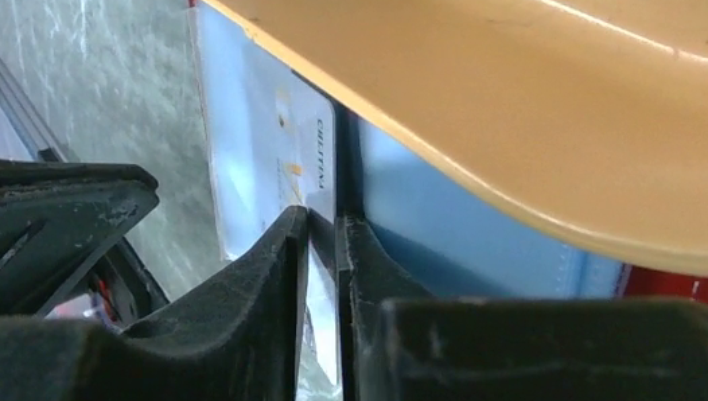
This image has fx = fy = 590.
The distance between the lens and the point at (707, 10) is 7 centimetres.
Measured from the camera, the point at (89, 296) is 43 centimetres away.
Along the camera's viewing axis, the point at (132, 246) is 37 centimetres out.
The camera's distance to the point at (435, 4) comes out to 10 centimetres.
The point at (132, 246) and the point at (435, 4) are 32 centimetres apart.
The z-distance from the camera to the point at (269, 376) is 9 centimetres.
